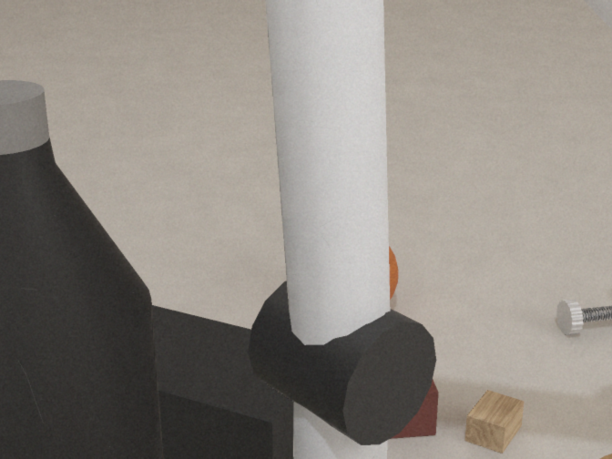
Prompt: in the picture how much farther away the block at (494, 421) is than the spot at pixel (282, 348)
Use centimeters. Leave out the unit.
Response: 24.1

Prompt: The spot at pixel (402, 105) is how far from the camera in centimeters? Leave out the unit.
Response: 138.8

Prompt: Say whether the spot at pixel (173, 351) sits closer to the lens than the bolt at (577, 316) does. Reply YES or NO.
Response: YES.

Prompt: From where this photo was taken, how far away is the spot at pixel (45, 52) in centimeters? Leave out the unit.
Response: 168.5

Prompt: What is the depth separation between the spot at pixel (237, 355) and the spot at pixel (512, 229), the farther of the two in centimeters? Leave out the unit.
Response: 35.2

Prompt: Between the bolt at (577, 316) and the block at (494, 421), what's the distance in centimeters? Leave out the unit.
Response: 17.2

